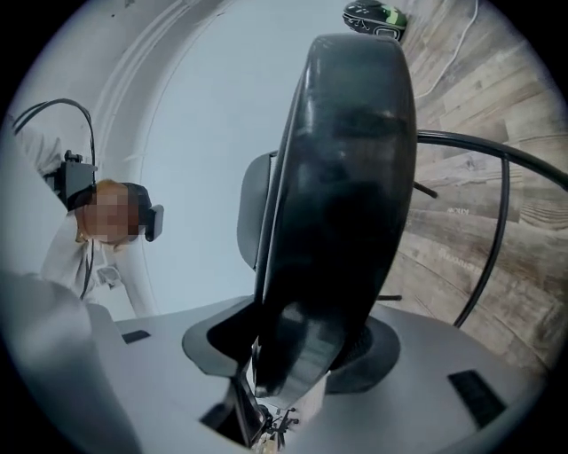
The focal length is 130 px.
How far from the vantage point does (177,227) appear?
0.833 meters

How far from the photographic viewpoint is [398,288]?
1.875 feet

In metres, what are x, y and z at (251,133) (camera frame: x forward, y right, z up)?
(0.648, -0.189, 0.518)

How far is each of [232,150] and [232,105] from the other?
0.317m

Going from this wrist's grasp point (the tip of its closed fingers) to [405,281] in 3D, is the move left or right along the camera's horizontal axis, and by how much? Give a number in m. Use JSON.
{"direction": "right", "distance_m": 0.666}

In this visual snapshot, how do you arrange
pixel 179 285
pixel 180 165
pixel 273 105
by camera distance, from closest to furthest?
pixel 273 105 < pixel 180 165 < pixel 179 285

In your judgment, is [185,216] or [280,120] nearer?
[280,120]

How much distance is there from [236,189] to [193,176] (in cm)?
34.7

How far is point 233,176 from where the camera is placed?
0.703 metres

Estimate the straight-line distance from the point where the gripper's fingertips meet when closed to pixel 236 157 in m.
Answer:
0.775

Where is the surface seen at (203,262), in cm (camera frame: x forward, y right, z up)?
(83.7, -57.4, -25.7)

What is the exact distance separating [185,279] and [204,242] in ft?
1.497

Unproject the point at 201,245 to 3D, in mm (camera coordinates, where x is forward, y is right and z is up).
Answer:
(815, -572, -128)

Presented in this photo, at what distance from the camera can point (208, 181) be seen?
735 mm

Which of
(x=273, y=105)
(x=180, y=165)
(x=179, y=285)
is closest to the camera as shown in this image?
(x=273, y=105)

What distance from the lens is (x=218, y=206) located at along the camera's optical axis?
2.449ft

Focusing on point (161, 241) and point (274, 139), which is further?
point (161, 241)

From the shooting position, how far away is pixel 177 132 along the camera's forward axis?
721 millimetres

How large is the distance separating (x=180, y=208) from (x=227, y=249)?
47.1 centimetres

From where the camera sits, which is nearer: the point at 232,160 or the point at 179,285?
the point at 232,160

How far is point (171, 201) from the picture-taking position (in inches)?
31.90

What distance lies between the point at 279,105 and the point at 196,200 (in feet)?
2.494

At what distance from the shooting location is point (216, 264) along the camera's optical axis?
816 millimetres

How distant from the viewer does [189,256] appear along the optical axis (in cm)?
85.6

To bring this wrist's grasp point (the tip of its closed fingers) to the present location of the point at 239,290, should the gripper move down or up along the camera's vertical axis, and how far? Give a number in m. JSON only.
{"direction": "down", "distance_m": 0.376}

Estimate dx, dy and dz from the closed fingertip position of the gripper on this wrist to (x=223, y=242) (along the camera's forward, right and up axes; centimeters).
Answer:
(67.2, -37.7, -4.7)

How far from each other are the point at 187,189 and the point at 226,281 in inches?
26.72
